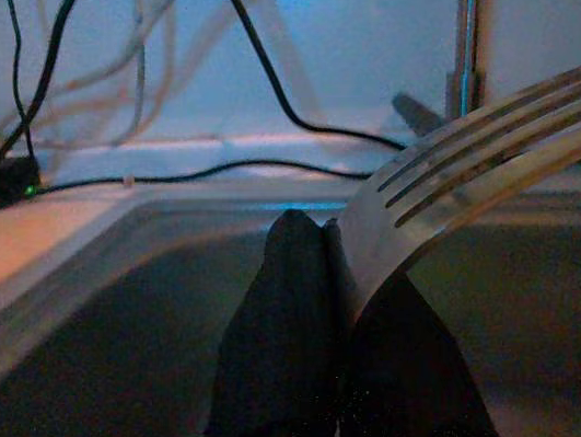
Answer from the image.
[request] distance camera the fork at (489, 148)
Roughly is fine.
[reply] 7 cm.
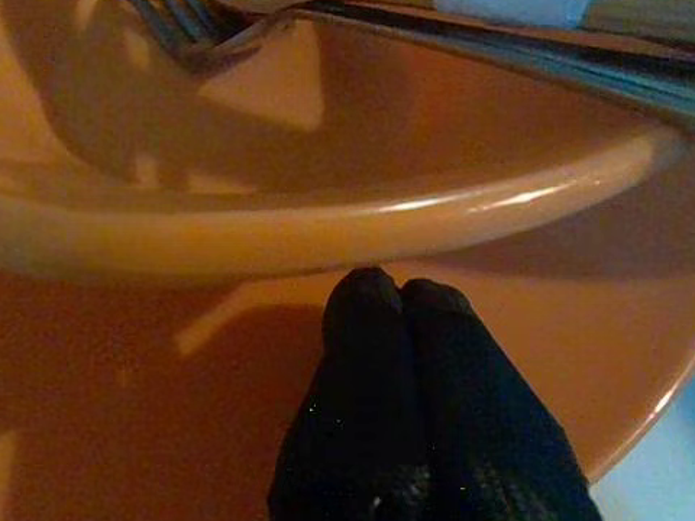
[request] distance camera the metal fork at (194, 18)
Roughly is fine.
[reply] 14 cm.
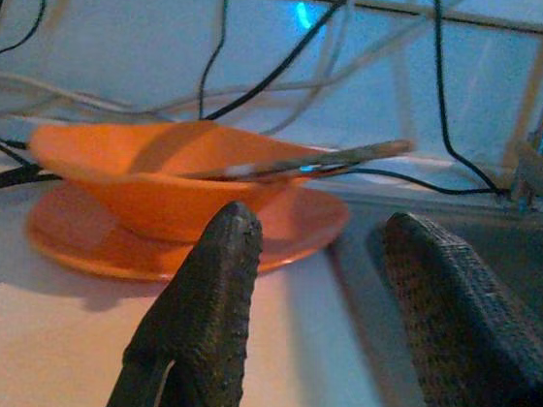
[request] distance camera the orange plate at (160, 246)
Roughly is fine.
[reply] 26 cm.
